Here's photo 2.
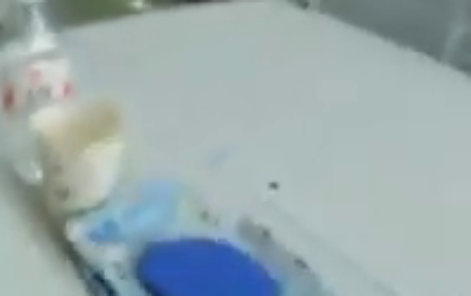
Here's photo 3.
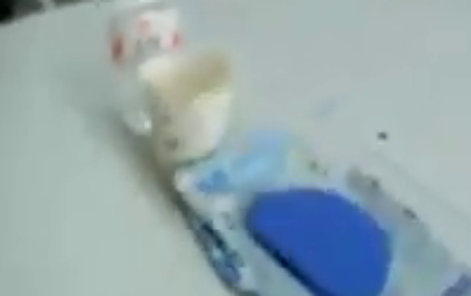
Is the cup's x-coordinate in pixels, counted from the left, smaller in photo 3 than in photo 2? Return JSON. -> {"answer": "no"}
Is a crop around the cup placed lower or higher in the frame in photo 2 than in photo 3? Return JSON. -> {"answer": "lower"}
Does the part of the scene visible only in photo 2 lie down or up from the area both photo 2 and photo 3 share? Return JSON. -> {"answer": "up"}
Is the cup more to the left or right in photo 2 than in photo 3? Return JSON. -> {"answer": "left"}
